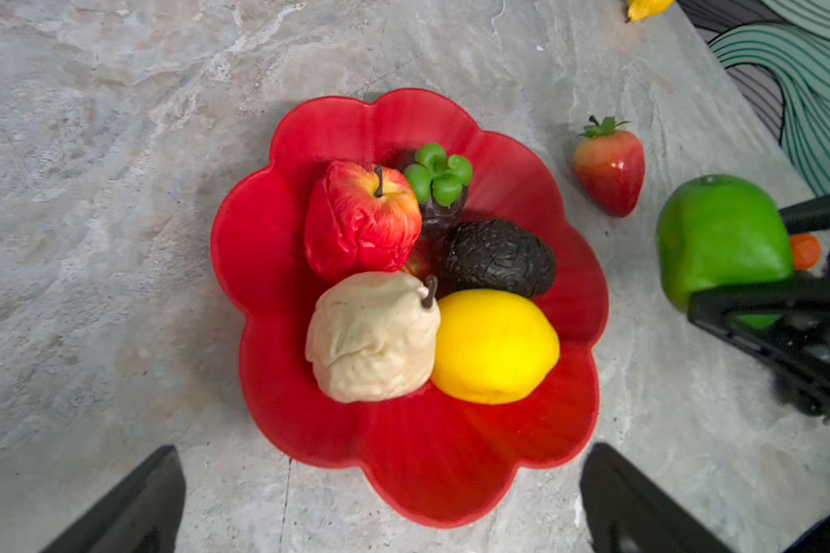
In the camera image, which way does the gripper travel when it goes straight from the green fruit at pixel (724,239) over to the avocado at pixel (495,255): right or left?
left
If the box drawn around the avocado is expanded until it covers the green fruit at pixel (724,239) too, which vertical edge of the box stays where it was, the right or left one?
left
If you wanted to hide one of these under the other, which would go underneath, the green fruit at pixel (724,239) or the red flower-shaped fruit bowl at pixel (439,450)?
the green fruit
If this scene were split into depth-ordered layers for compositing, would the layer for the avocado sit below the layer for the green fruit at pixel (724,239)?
yes
